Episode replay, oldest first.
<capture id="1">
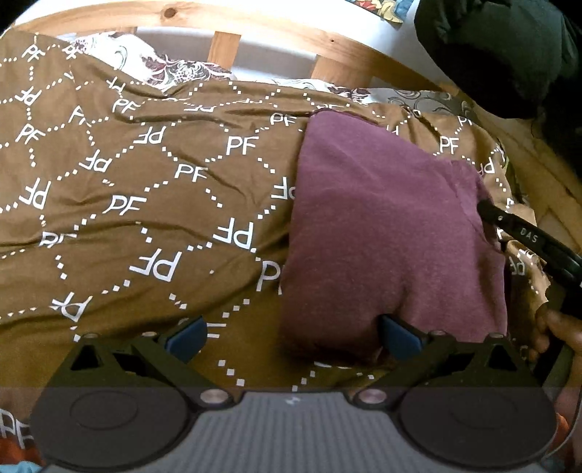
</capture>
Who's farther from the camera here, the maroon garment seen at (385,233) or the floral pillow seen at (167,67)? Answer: The floral pillow is more distant.
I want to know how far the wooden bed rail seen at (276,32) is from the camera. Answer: Maybe 13.8 inches.
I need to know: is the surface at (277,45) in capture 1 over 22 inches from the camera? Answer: nope
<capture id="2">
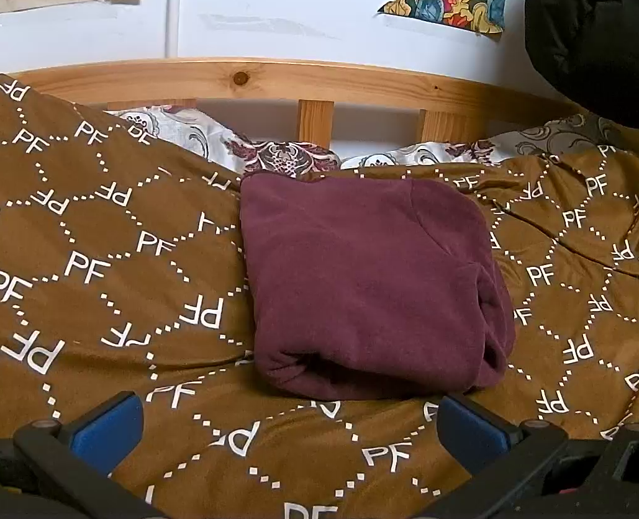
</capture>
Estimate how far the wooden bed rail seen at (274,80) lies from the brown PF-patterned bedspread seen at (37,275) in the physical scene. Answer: The distance is about 16.5 inches.
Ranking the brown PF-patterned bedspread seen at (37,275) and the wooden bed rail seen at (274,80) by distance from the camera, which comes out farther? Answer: That's the wooden bed rail.
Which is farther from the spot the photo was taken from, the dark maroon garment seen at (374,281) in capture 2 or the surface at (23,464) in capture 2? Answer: The dark maroon garment seen at (374,281) in capture 2 sits farther back.
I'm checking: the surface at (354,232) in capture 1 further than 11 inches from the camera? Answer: nope
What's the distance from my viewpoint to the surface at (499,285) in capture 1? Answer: Somewhere near 6.6 inches.
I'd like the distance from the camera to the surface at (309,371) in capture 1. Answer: The camera is 6.3 inches from the surface at (309,371) in capture 1.
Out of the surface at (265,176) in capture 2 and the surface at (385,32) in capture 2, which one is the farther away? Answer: The surface at (385,32) in capture 2.
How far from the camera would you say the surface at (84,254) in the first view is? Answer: It's roughly 6.3 inches from the lens.
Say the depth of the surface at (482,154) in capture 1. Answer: That's 11.7 inches.
